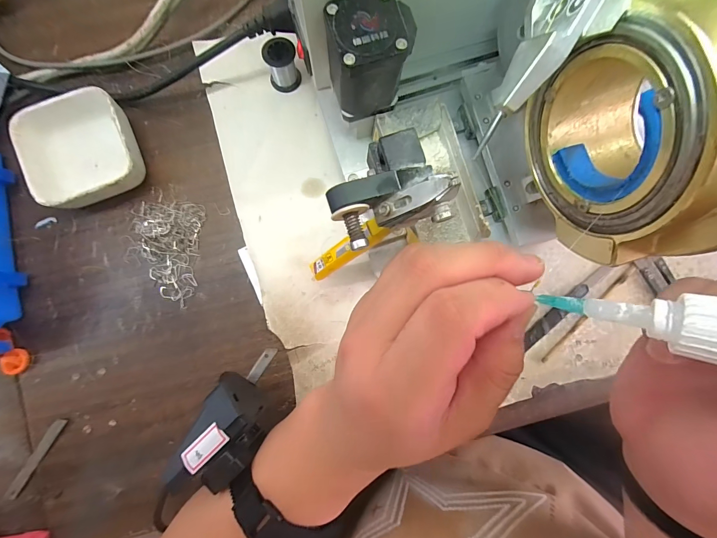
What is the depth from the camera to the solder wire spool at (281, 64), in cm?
28.1
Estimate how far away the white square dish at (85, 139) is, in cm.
27.5
